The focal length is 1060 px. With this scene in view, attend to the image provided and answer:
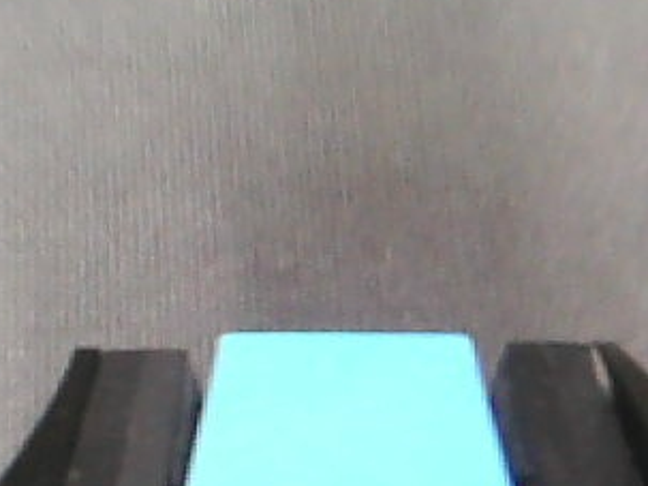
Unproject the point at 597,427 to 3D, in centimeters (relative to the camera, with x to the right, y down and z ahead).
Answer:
(2.5, 1.6, 9.8)

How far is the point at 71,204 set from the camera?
0.268 metres

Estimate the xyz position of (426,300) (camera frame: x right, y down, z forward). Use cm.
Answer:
(2.5, 1.4, 25.9)

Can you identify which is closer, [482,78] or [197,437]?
[197,437]

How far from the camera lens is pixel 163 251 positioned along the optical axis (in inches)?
10.41

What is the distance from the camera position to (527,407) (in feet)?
0.327

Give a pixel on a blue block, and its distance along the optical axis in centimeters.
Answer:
[343, 442], 9.5 centimeters

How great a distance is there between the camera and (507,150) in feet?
0.868

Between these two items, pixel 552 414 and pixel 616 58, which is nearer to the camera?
pixel 552 414

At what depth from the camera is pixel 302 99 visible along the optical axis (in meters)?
0.270

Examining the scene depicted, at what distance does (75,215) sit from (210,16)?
61mm

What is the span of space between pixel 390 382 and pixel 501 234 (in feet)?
0.539

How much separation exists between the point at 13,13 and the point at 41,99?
0.99 inches

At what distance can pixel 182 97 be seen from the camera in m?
0.271

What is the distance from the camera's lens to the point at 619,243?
259mm

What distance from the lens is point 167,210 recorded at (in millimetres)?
266

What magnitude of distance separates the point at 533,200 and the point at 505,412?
16.8 cm
